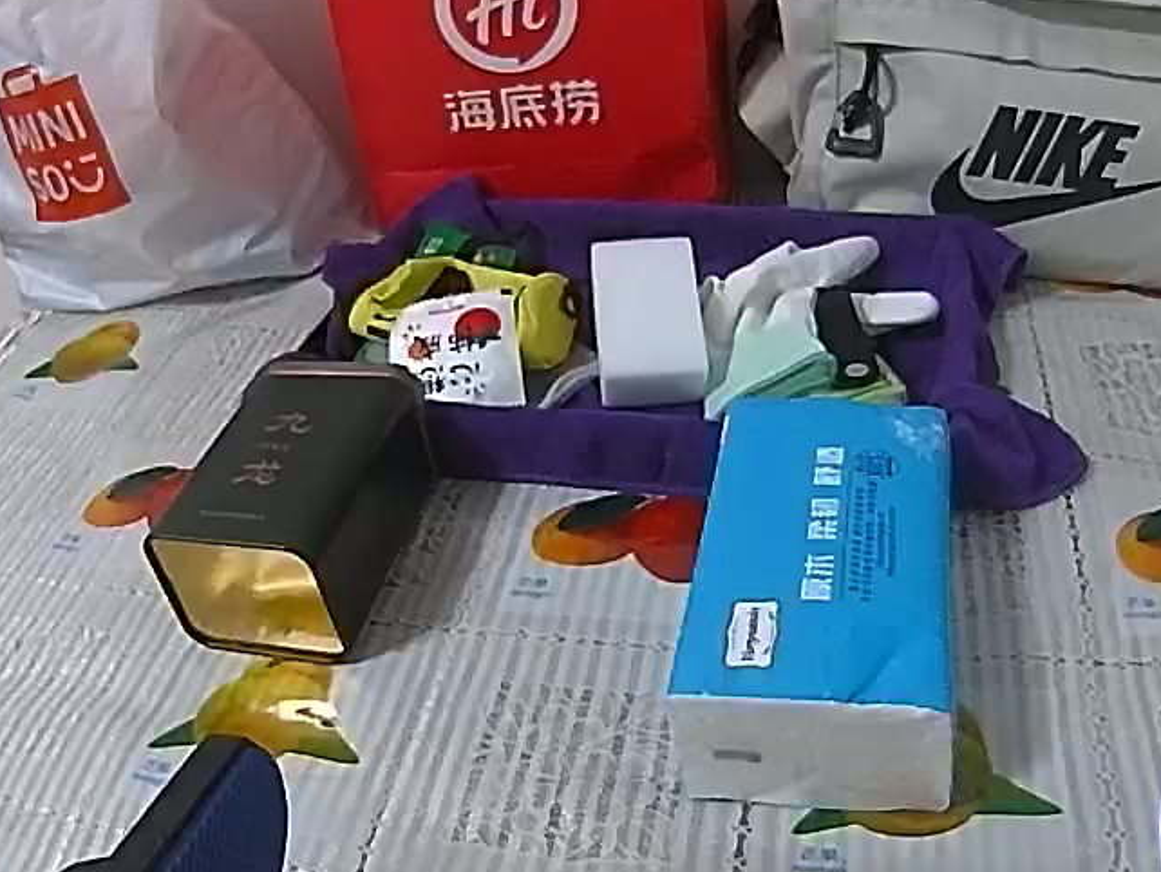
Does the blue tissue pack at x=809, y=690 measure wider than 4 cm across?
Yep
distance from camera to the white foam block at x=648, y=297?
53.2 cm
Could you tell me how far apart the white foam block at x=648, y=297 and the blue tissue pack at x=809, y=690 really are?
25.6 cm
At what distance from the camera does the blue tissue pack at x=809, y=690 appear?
32.9 cm
